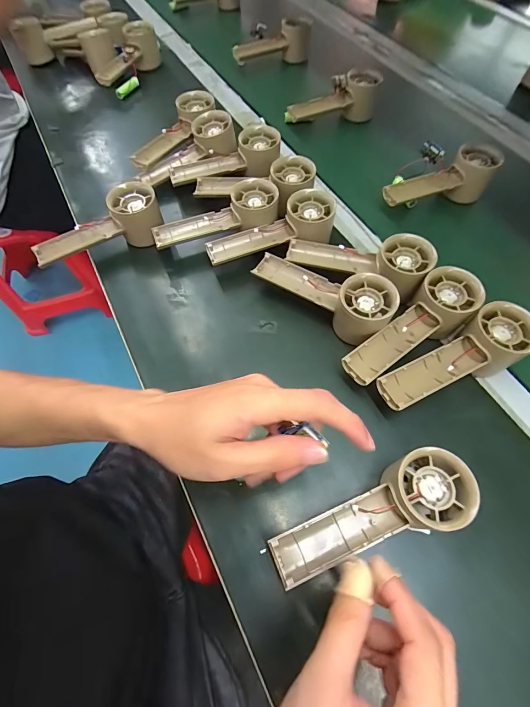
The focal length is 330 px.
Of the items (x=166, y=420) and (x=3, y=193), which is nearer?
(x=166, y=420)

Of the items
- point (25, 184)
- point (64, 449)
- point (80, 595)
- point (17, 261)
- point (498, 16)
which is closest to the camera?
point (80, 595)

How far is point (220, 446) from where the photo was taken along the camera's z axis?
0.19 m

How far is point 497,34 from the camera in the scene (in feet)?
2.87

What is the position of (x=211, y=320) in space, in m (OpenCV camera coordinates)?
(-0.063, -0.039, 0.385)

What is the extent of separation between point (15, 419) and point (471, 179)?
0.59 meters

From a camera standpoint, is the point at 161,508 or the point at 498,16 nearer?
the point at 161,508

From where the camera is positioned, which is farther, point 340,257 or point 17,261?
point 17,261

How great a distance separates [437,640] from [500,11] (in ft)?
4.29

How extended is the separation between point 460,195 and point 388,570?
0.48m

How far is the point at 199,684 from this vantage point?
38.1 centimetres

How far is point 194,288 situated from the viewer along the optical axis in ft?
1.32

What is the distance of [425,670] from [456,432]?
22.3cm

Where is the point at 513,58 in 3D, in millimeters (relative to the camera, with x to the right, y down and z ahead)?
(684, -812, 904)

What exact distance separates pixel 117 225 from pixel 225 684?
0.56 metres

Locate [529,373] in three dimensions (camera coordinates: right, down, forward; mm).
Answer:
(282, 21, 351)

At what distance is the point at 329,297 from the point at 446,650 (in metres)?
0.28

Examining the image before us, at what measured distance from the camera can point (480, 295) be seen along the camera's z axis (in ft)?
1.04

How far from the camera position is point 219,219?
0.41 m

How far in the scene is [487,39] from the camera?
2.900 ft

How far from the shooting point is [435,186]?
444mm

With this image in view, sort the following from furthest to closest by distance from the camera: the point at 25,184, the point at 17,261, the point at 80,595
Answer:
the point at 17,261
the point at 25,184
the point at 80,595

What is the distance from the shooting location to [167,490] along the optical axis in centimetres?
48.0
